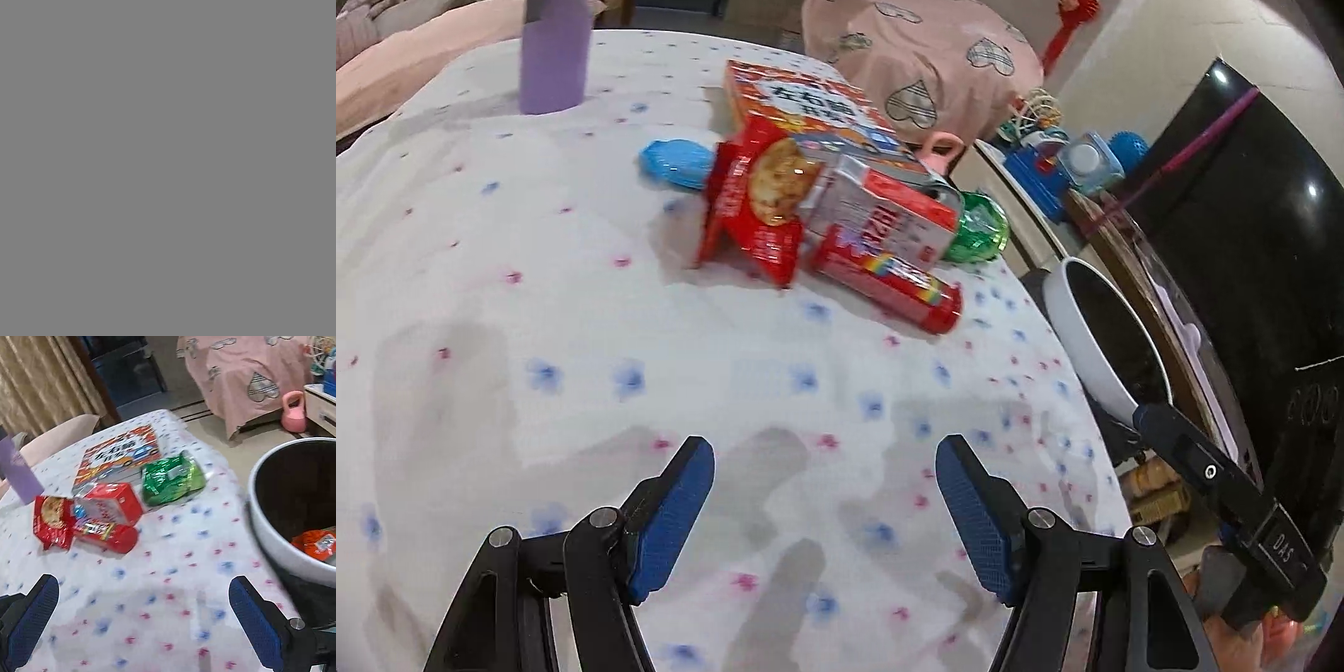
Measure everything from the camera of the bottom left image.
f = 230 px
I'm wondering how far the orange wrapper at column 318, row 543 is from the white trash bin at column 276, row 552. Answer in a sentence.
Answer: In the real scene, the white trash bin at column 276, row 552 and the orange wrapper at column 318, row 543 are separated by 4.8 inches, point to point.
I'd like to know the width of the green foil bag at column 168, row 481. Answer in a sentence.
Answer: The span of the green foil bag at column 168, row 481 from edge to edge is 3.1 inches.
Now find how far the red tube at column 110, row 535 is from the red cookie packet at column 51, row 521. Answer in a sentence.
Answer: The actual distance between the red cookie packet at column 51, row 521 and the red tube at column 110, row 535 is close to 4.5 inches.
